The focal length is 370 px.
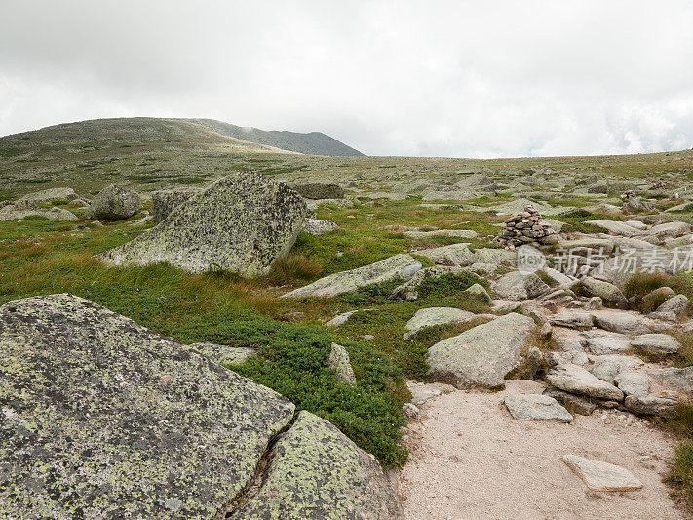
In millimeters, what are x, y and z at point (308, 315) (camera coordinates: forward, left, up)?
(12637, 1312, -1925)

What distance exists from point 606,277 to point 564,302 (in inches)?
144

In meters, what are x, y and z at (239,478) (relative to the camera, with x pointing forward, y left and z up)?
(4.06, 1.19, -2.43)

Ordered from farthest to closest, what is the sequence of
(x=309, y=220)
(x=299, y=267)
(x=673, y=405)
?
(x=309, y=220) → (x=299, y=267) → (x=673, y=405)

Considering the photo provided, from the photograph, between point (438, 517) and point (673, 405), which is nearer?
point (438, 517)

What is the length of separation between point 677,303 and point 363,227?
18.9 m

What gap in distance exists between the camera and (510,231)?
72.2 feet

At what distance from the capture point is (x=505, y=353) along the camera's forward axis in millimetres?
8989

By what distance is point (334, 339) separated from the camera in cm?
907

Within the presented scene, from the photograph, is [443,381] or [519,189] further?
[519,189]

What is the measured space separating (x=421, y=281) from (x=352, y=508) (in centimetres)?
1100

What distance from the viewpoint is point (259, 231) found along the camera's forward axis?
16372 millimetres

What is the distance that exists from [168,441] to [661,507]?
632cm

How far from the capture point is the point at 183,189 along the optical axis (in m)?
33.4

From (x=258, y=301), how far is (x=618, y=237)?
21.4 m

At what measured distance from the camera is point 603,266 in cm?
1618

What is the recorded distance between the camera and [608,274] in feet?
50.4

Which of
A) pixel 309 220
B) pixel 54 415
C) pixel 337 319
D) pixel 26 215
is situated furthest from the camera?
pixel 26 215

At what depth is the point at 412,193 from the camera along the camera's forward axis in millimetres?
54467

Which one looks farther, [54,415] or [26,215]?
[26,215]

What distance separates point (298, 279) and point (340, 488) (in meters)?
12.6

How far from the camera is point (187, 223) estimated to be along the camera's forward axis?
16.2m

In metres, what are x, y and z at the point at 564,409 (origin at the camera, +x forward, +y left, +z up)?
(7.32, -4.36, -2.97)
